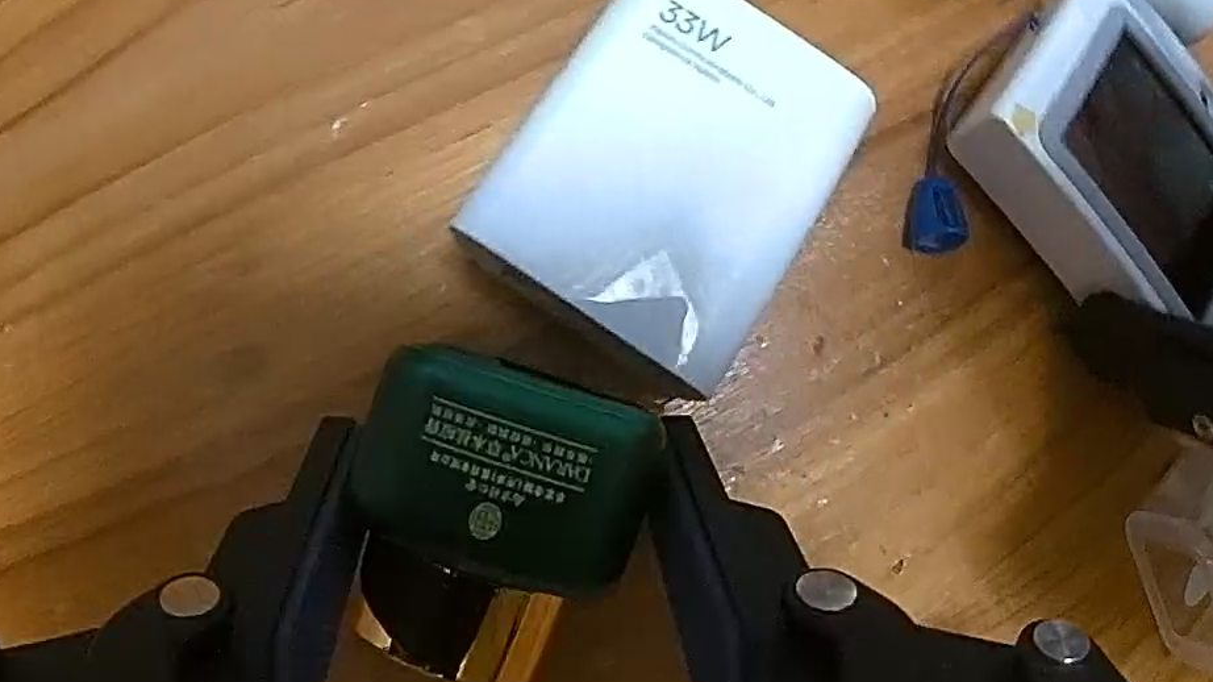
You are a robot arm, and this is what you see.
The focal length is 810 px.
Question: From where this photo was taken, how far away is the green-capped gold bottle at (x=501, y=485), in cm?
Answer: Approximately 9.3cm.

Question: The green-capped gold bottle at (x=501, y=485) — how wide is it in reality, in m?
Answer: Roughly 0.036m.

